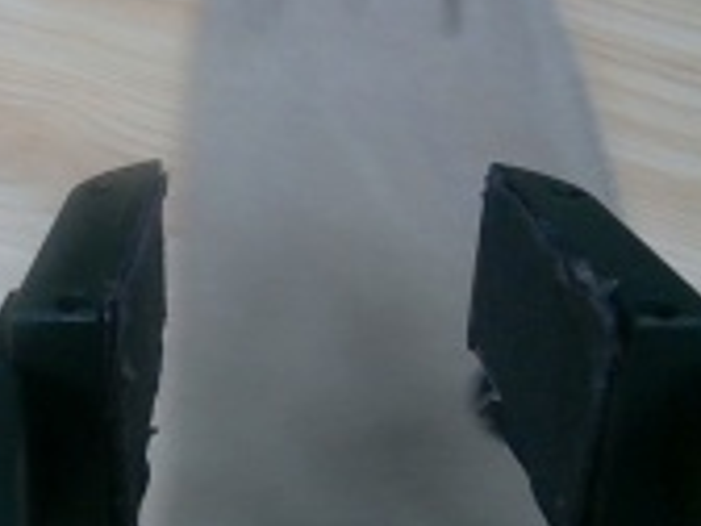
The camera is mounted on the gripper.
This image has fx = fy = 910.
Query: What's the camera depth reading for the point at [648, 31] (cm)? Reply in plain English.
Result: The distance between the camera and the point at [648, 31] comes out to 22.9 centimetres.
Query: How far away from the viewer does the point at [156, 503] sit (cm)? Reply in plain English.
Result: The scene depth at the point at [156, 503] is 15.1 centimetres.
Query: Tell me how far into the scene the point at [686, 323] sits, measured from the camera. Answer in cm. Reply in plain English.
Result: From where the picture was taken, the point at [686, 323] is about 7.5 centimetres away.
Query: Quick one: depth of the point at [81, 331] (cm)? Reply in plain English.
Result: The estimated depth of the point at [81, 331] from the camera is 6.8 centimetres.
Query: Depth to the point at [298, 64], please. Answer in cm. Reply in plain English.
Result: The estimated depth of the point at [298, 64] from the camera is 18.9 centimetres.
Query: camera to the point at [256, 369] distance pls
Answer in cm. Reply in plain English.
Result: The point at [256, 369] appears at a camera distance of 16.1 centimetres.
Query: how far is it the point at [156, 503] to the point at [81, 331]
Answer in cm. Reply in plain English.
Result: As the crow flies, the point at [156, 503] to the point at [81, 331] is 9.1 centimetres.
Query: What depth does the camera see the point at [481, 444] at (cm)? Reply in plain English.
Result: From the look of it, the point at [481, 444] is 14.9 centimetres from the camera.
